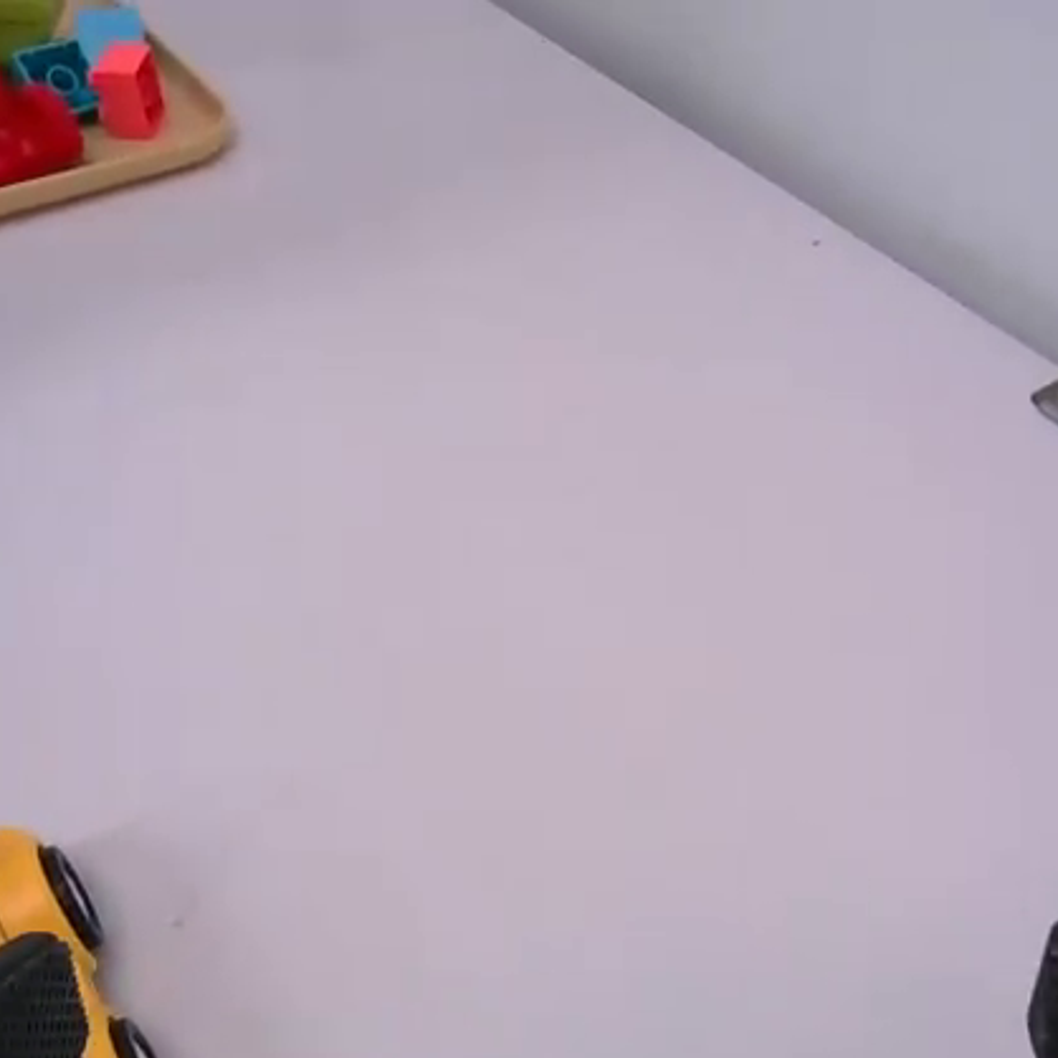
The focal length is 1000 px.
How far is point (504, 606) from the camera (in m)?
0.313
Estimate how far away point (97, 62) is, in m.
0.467
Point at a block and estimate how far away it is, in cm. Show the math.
Location: (125, 77)
Edge pixels: (100, 97), (159, 85)
Apparent span = √((159 - 100)² + (97 - 85)²) = 60 px
Actual span ≈ 2.8 cm
Depth = focal length × actual span / apparent span = 1000 × 2.8 / 60 = 46.7 cm
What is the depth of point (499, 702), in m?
0.290
